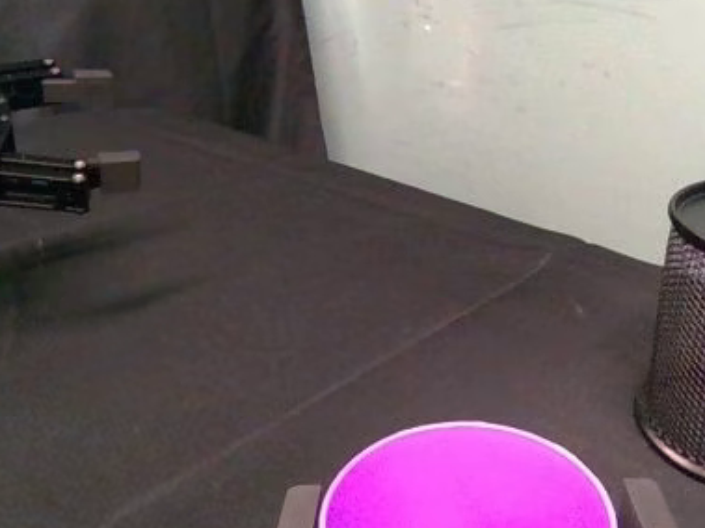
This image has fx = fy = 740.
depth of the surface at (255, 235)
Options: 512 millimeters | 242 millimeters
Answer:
512 millimeters
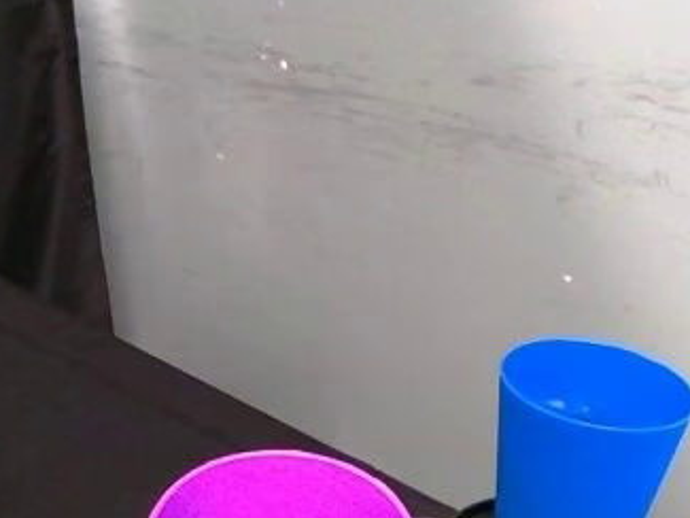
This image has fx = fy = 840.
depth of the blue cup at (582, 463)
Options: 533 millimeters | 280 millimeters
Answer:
280 millimeters
